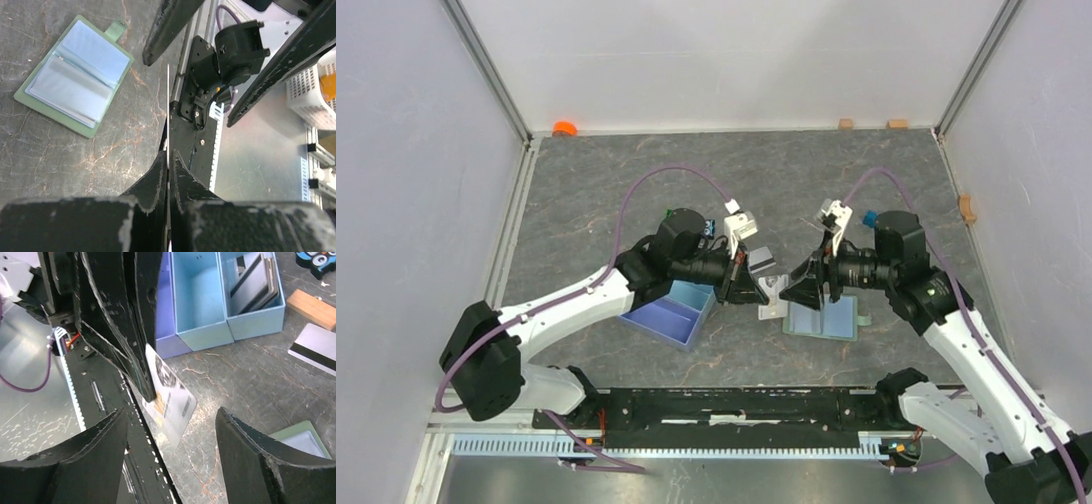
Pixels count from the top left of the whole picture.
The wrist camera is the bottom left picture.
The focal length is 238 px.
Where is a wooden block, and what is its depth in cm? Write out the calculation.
Position in the image: (316, 308)
Endpoints: (309, 319), (319, 299)
Span in the image = sqrt((319 - 309)^2 + (319 - 299)^2) = 22 px
Physical span ≈ 3.1 cm
Distance from the camera = focal length * physical span / span in the image = 238 * 3.1 / 22 = 33.5 cm
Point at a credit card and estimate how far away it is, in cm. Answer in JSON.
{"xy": [170, 401], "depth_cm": 16.8}
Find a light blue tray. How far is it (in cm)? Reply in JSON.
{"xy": [200, 301], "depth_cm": 42.7}
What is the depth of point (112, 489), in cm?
10.9
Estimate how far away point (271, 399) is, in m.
0.337
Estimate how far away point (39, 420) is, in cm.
52.2
